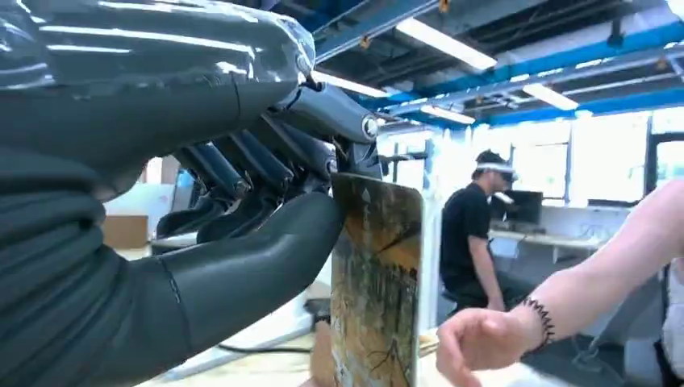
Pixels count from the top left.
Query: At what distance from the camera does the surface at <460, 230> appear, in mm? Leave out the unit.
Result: 1793
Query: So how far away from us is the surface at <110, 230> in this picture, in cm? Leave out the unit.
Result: 116
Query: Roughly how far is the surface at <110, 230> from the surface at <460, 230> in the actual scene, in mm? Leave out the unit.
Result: 1529
